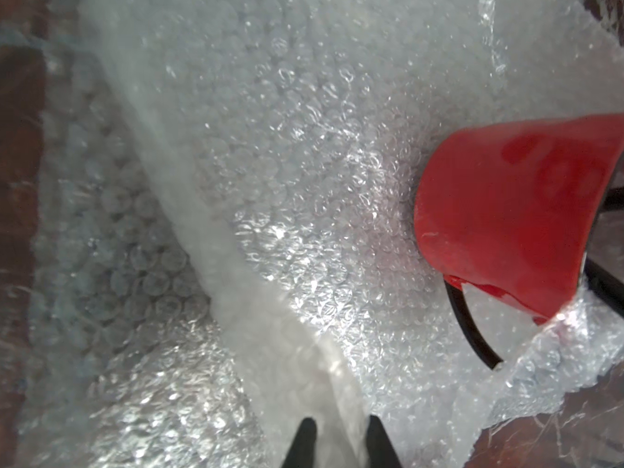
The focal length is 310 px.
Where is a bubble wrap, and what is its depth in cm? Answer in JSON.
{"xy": [295, 89], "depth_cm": 13.7}
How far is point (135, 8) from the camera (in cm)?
10.8
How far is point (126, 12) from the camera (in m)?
0.107
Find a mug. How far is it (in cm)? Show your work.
Pixel: (512, 188)
Opposite edges: (422, 176), (585, 246)
Size in pixels = √((585 - 422)² + (246 - 176)²) = 177 px
Real size ≈ 7.9 cm
Depth = focal length · real size / size in pixels = 310 · 7.9 / 177 = 13.8 cm
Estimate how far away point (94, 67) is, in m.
0.105
